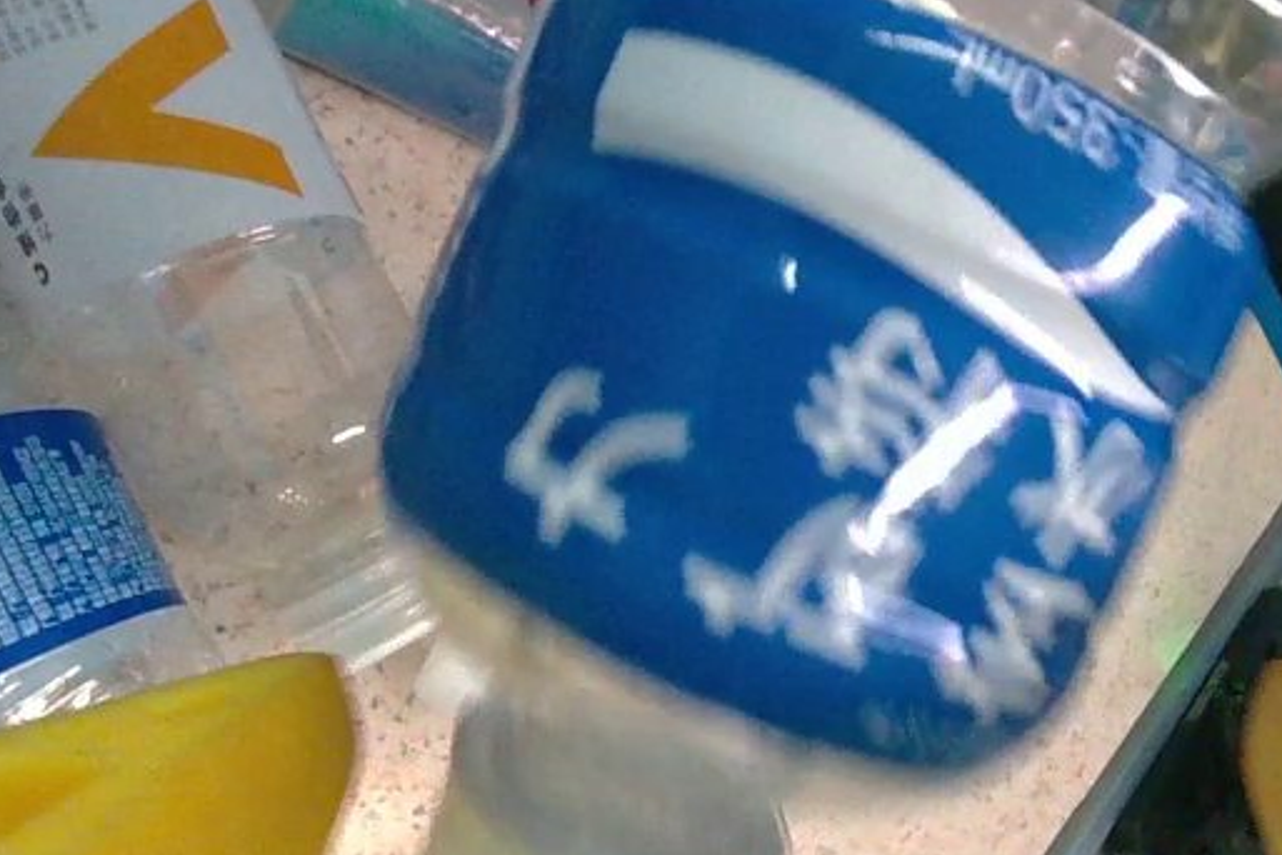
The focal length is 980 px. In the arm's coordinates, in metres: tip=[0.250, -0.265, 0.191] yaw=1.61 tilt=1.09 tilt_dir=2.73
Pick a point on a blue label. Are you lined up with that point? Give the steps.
Blue label: at (76, 568)
Where the gripper would land if lowered vertically: (301, 773)
Error right in the image ≈ -0.055 m
Error up in the image ≈ 0.028 m
Image right, in the arm's axes = (cos(yaw), sin(yaw)) = (cos(1.61), sin(1.61)) = (-0.039, 0.999)
Image up, in the arm's axes = (-sin(yaw), cos(yaw)) = (-0.999, -0.039)
Move = error right × image right + error up × image up = -0.055 × (-0.039, 0.999) + 0.028 × (-0.999, -0.039) = (-0.026, -0.056) m
Target = tip + move = (0.250, -0.265) + (-0.026, -0.056) = (0.224, -0.321) m
Distance to move = √((-0.026)² + (-0.056)²) = 0.062 m
Lined up (within 0.02 m)? 0.062 ≥ 0.02, so no
